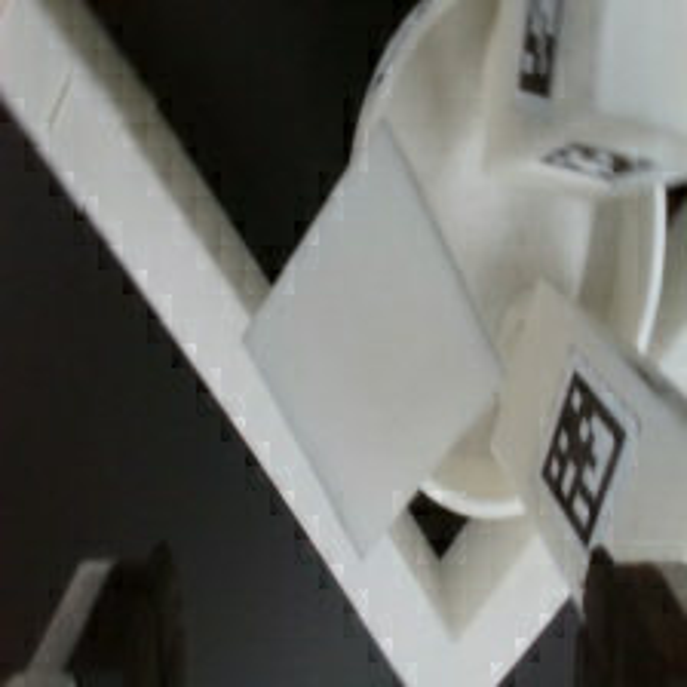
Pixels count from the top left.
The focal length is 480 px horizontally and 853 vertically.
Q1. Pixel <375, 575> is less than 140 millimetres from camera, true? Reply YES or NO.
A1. NO

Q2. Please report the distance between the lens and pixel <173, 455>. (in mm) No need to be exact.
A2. It's about 198 millimetres away.

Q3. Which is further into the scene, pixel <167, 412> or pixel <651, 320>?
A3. I think pixel <167, 412>.

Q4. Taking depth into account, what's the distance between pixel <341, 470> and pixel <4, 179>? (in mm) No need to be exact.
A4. Roughly 155 millimetres.

